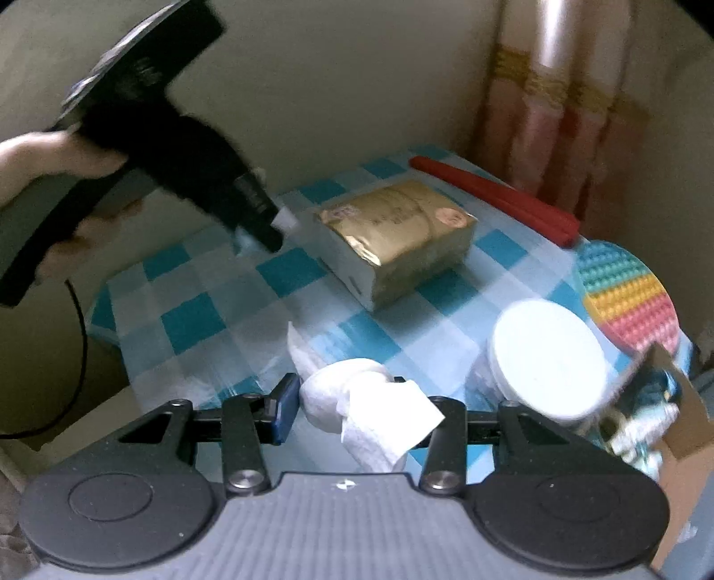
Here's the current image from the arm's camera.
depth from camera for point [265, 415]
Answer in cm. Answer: 9.5 centimetres.
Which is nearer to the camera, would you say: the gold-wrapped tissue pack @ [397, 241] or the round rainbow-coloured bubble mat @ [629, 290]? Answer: The gold-wrapped tissue pack.
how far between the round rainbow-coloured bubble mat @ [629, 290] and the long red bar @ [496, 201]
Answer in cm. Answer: 23.2 centimetres.
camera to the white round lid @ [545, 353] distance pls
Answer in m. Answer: 0.199 metres.
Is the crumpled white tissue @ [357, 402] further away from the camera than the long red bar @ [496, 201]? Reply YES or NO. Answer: NO.
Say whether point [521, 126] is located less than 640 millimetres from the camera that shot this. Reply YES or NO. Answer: YES.
